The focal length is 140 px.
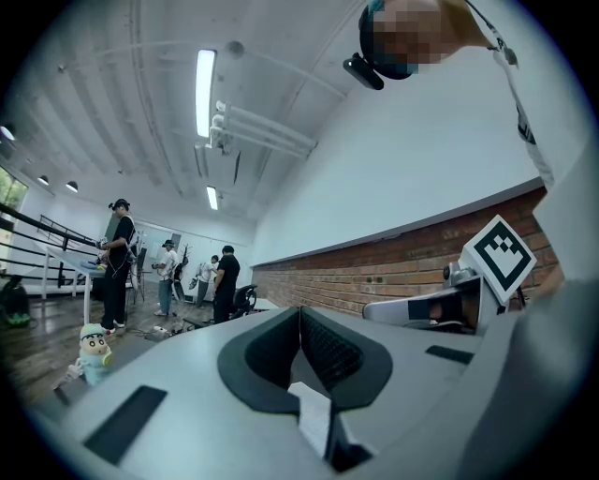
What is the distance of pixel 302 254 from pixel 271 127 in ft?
5.25

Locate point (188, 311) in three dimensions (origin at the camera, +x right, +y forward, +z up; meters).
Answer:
(-2.959, 2.939, -1.931)

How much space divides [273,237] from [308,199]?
1.23 metres

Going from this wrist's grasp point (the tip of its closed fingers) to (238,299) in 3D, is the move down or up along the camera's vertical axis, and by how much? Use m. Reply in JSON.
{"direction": "down", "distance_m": 0.348}

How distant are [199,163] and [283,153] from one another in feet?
5.12

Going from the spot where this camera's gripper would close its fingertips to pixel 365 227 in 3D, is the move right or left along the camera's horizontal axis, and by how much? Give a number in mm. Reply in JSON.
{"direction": "right", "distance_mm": 372}

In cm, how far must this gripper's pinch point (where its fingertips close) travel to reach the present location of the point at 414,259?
76.1

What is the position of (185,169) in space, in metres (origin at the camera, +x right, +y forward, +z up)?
(-3.186, 3.074, 1.948)

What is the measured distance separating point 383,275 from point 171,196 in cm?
673.9

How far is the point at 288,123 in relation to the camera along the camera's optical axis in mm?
1767

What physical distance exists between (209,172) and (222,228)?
3.06 metres

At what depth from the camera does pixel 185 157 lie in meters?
2.65

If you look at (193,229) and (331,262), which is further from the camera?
(193,229)

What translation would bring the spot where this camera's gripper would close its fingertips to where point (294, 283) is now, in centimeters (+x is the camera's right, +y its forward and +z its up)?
(-8.1, 162.3, -50.8)

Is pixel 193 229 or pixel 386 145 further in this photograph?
pixel 193 229

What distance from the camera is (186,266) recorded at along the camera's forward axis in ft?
13.74

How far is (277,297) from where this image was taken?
2.15 meters

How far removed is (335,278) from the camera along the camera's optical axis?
3.629 ft

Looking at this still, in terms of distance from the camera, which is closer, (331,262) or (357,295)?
(357,295)

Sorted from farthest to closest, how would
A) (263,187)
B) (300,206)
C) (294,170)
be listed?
(263,187), (294,170), (300,206)

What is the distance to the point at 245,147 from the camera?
2.37 metres

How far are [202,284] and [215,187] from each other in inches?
112.77

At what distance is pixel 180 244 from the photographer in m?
4.23

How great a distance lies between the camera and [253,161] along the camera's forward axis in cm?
270.7

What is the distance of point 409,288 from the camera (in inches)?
23.21

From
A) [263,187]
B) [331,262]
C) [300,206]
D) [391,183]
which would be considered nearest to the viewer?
[391,183]

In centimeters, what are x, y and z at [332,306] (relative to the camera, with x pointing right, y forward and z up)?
(25.7, 104.2, -53.0)
